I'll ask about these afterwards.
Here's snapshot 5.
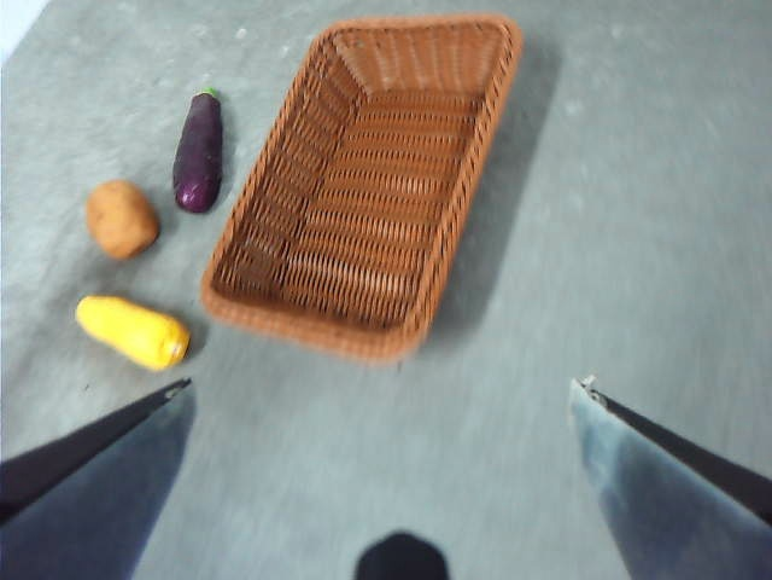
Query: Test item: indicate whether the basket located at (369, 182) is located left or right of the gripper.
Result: Left
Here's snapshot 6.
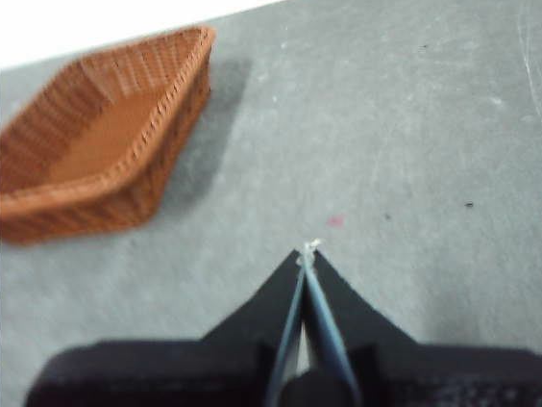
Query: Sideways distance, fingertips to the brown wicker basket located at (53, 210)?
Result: Left: 0.179 m
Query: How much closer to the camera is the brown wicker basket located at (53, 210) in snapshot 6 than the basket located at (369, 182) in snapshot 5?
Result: 0.169 m
